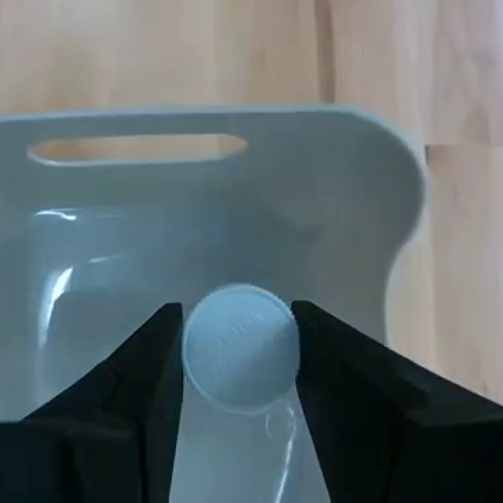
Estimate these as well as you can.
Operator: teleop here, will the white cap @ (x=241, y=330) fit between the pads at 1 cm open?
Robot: No.
